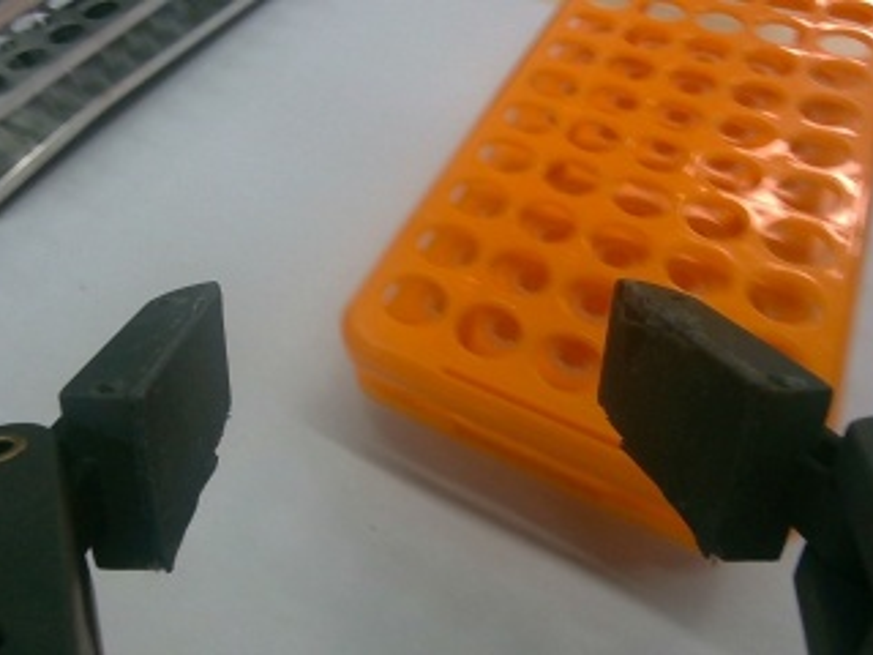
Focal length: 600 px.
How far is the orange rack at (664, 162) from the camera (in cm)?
17.8
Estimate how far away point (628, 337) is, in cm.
9.5
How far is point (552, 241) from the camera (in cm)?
17.9
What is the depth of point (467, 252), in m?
0.180
